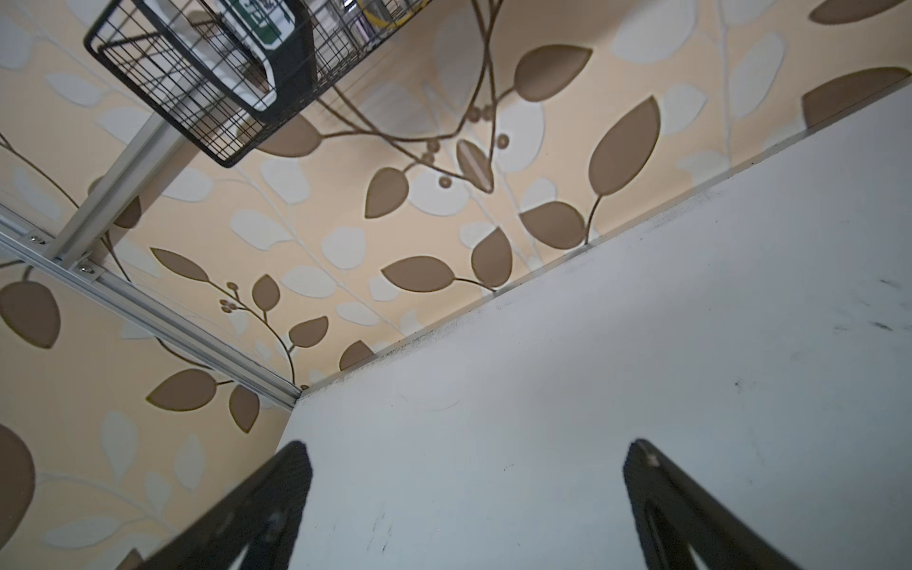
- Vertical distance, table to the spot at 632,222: 0.000 m
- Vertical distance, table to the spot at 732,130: 0.043 m
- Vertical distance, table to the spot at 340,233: 0.209 m
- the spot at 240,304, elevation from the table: 0.211 m
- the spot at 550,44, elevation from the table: 0.237 m
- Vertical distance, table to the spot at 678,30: 0.174 m
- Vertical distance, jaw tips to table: 0.224 m
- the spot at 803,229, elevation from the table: 0.000 m
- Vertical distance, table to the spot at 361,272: 0.143 m
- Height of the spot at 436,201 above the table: 0.169 m
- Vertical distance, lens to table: 0.306 m
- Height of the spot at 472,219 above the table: 0.120 m
